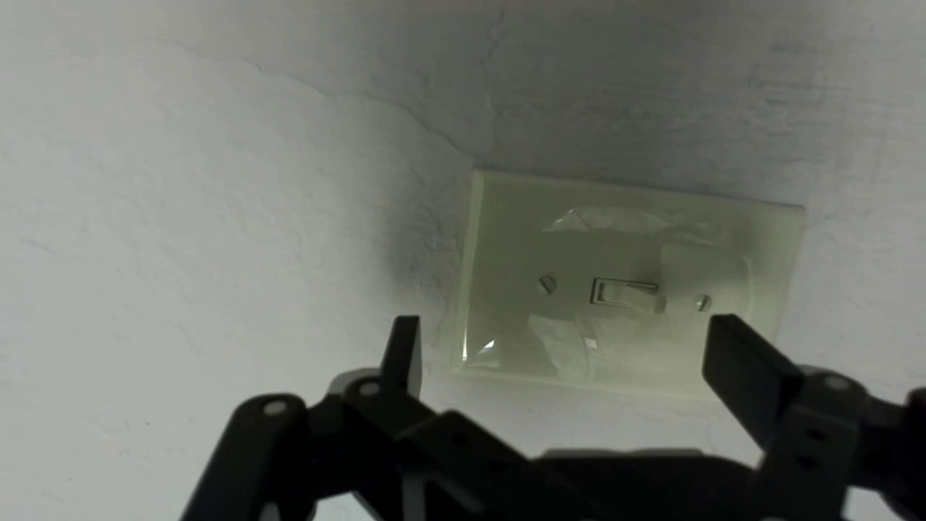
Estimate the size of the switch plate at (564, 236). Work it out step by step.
Real span ≈ 12.4 cm
Opposite edges: (462, 270), (783, 307)
Apparent span = √((783 - 462)² + (307 - 270)²) = 323 px
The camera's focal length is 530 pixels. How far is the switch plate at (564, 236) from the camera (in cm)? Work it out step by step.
Distance = focal length · real span / apparent span = 530 · 12.4 / 323 = 20.3 cm
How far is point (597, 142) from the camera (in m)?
0.193
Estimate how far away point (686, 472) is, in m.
0.092
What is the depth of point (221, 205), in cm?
19.6
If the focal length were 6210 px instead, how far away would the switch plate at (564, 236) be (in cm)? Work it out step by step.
Distance = focal length · real span / apparent span = 6210 · 12.4 / 323 = 238.4 cm
